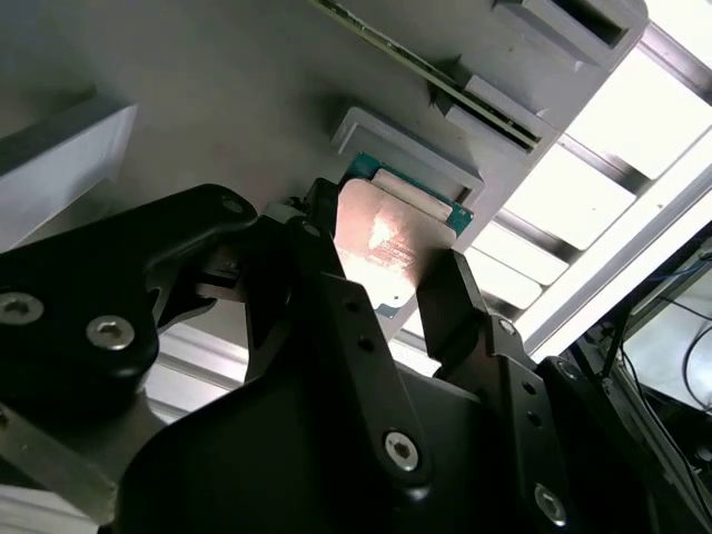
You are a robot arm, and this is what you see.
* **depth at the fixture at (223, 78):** 15 centimeters
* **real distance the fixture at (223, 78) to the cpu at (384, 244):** 8 centimeters
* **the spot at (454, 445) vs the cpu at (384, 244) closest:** the spot at (454, 445)
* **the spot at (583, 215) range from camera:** 19 centimeters
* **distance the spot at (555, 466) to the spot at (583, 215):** 14 centimeters
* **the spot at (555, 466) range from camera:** 7 centimeters
